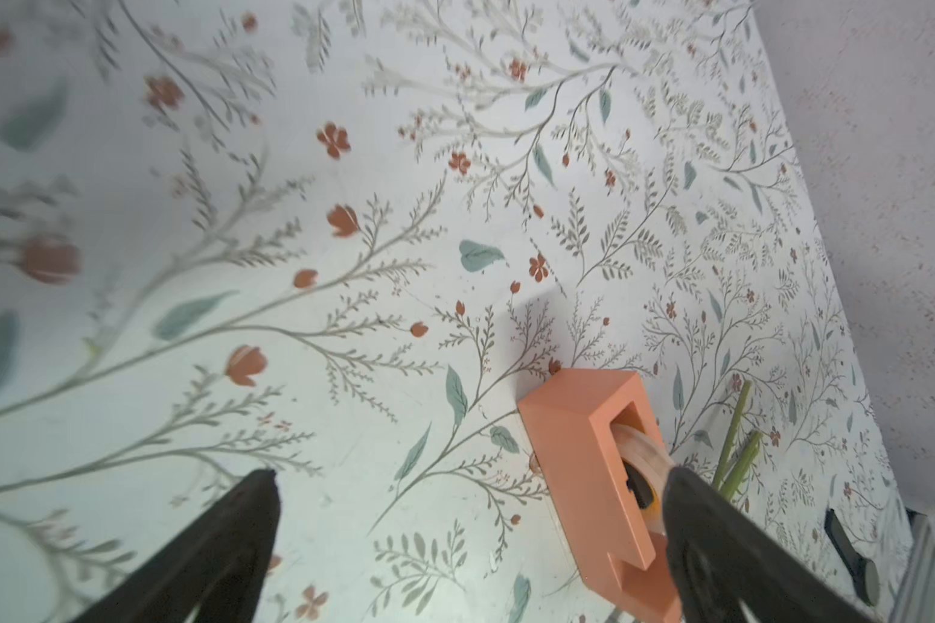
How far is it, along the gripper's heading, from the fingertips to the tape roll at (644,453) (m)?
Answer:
Around 0.072 metres forward.
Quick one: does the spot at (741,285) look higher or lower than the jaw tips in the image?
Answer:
The spot at (741,285) is higher in the image.
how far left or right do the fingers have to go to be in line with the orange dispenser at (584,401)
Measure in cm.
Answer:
About 5.1 centimetres right.
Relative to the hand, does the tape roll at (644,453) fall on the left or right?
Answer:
The answer is right.
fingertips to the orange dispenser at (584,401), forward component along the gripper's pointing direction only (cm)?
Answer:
9.0 centimetres or so.
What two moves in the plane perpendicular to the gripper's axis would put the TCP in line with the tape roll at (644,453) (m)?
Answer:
Move 0.078 metres right and 0.078 metres down.
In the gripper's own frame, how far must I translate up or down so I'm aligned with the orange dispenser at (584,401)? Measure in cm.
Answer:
You'd move 6.4 centimetres down.
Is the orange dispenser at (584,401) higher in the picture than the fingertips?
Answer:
Yes.
